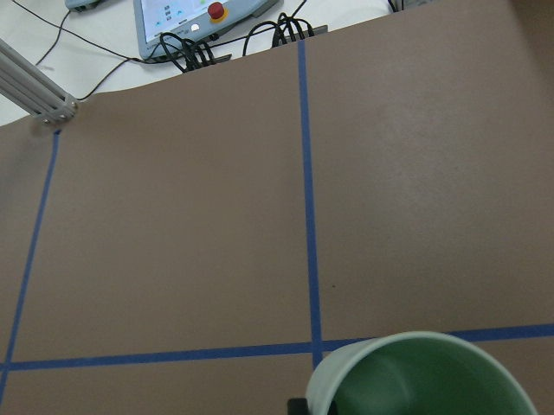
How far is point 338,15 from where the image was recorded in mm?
677

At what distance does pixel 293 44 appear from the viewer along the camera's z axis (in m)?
0.551

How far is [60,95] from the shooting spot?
1.997ft

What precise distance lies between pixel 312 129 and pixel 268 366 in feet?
0.897

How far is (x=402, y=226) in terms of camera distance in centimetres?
40.7

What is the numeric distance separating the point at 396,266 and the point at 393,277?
0.011 m

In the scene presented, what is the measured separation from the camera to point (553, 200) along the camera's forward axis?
37.1 centimetres

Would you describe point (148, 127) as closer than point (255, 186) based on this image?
No

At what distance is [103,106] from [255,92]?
259mm

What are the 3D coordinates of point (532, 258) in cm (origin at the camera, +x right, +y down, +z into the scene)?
(23.0, 4.8, 35.8)

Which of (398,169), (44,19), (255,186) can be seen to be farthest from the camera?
(44,19)

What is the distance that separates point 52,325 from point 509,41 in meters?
0.639

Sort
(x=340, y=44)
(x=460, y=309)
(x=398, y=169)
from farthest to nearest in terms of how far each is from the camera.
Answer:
(x=340, y=44) > (x=398, y=169) > (x=460, y=309)

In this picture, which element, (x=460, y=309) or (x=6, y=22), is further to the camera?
(x=6, y=22)

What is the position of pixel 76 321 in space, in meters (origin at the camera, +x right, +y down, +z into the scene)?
(-0.246, 0.141, 0.488)

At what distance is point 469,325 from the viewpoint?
354 millimetres

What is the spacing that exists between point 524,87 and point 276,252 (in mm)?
317

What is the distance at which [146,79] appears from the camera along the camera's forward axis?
2.564 ft

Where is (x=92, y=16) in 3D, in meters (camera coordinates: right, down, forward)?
(-0.431, -0.442, 0.928)

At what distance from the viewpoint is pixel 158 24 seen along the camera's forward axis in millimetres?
789

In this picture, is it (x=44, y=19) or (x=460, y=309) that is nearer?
(x=460, y=309)

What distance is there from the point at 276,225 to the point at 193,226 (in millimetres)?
107

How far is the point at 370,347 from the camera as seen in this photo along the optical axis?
0.184 m
